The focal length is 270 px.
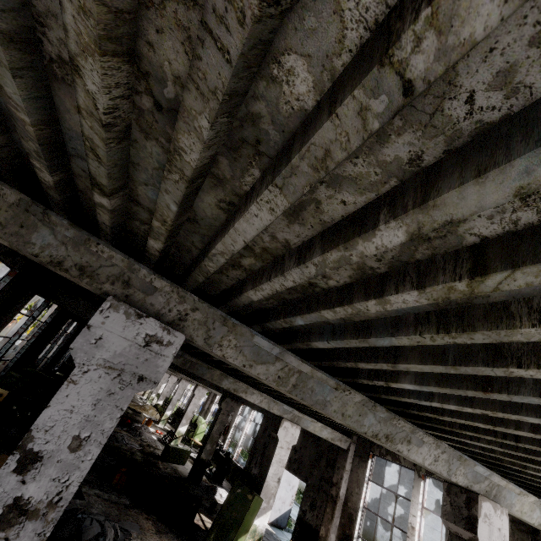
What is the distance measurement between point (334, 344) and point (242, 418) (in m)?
41.9

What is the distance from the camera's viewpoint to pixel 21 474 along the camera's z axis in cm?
200

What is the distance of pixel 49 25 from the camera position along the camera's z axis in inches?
51.8

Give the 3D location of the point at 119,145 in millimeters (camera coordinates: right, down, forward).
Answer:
(-967, -799, 1733)

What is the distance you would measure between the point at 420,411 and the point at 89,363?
13.6ft

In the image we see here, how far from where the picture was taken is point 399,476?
58.7 feet

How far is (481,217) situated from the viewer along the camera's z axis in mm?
1247

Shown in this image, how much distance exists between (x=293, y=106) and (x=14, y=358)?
1381 cm

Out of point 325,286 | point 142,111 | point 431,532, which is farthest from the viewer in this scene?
point 431,532

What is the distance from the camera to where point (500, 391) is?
2311mm

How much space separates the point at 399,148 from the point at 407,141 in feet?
0.13

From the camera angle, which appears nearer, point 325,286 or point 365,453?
point 325,286

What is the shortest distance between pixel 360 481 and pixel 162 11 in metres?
12.3

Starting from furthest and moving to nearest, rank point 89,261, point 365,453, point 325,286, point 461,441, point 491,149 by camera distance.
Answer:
point 365,453 → point 461,441 → point 89,261 → point 325,286 → point 491,149

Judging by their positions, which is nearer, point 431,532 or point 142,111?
point 142,111

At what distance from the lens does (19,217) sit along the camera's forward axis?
244 cm

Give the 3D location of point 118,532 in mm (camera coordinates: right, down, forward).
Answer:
(-3543, 6129, 6316)

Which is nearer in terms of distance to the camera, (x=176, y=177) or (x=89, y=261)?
(x=176, y=177)

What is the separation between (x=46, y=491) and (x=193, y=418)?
22147 millimetres

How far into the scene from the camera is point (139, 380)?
2506 mm

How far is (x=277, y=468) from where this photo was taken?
875 cm

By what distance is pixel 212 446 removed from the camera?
13414 mm

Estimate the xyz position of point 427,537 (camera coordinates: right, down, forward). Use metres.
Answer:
(8.71, 14.81, 15.02)
